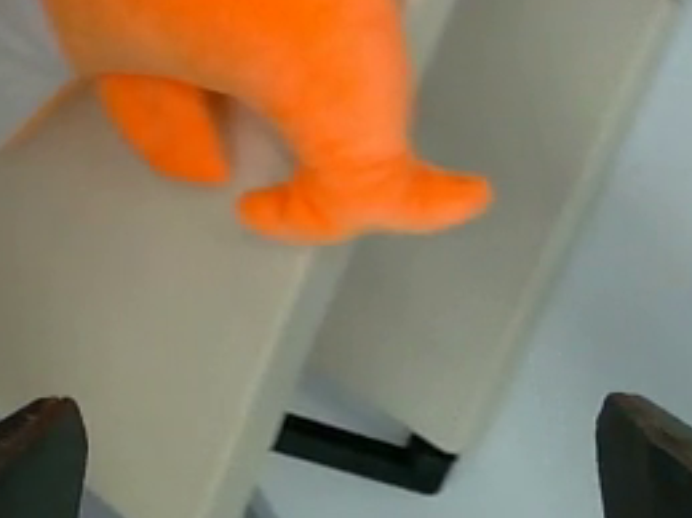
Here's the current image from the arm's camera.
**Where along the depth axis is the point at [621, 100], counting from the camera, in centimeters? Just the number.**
46.2

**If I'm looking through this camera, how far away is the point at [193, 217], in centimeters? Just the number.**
31.3

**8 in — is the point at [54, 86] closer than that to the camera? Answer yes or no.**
No.

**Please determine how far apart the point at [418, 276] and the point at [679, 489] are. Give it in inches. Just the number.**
15.6

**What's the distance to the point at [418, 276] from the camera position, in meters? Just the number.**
0.505

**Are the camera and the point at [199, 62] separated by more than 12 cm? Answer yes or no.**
Yes.

